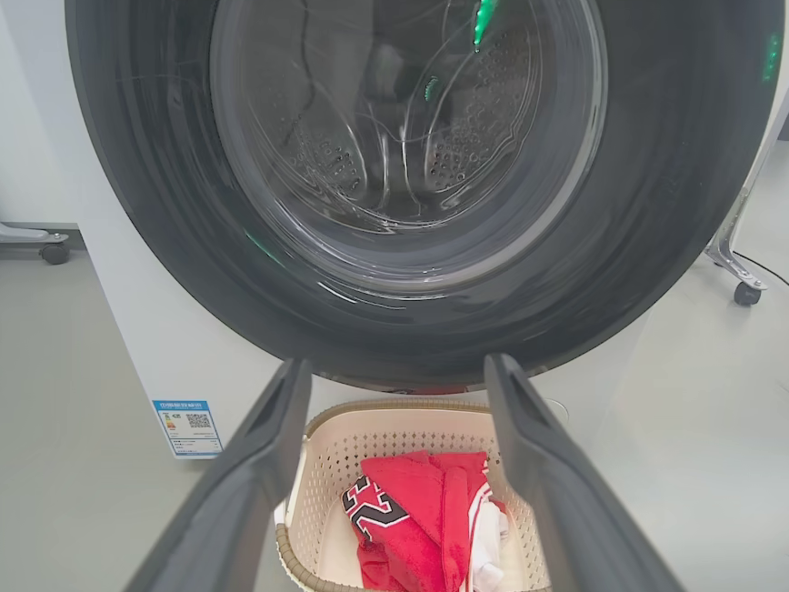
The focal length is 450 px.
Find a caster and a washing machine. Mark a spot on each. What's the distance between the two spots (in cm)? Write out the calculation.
Caster: at (749, 293), depth ≈ 102.0 cm
Washing machine: at (405, 165), depth ≈ 41.5 cm
Gap in the image plane ≈ 82.8 cm
Depth gap = 102.0 - 41.5 = 60.5 cm
Straight-line distance = sqrt(gap in the image plane^2 + depth gap^2) = sqrt(82.8^2 + 60.5^2) = 102.5 cm
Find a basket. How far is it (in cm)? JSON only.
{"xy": [385, 427], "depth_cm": 51.8}
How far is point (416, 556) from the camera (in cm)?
42.0
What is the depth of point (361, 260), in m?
0.42
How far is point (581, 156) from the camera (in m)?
0.36
